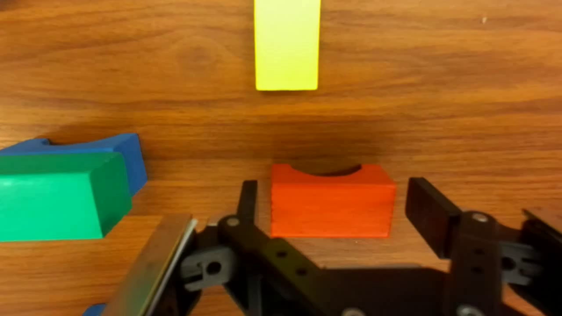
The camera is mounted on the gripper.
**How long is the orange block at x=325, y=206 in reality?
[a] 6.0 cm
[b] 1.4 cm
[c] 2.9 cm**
a

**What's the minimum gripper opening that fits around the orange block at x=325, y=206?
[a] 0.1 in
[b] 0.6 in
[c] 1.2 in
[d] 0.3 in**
c

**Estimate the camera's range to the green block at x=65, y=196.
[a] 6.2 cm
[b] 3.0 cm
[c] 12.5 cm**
c

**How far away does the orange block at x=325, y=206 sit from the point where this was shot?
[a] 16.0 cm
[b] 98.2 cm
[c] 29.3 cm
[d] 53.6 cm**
a

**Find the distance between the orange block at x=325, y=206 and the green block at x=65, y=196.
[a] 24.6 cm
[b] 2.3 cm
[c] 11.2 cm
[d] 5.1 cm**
c

